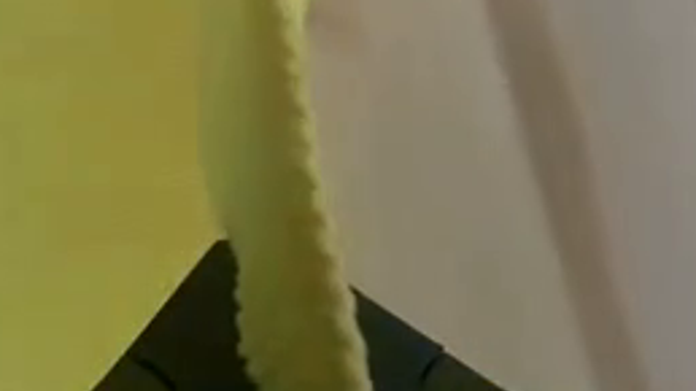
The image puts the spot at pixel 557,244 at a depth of 195 millimetres.
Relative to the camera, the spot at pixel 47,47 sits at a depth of 182 millimetres.
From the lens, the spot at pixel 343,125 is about 193 millimetres away.
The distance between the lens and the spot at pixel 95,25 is 183 millimetres.
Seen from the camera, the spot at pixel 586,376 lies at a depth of 193 millimetres.
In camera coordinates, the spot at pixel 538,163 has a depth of 195 millimetres.
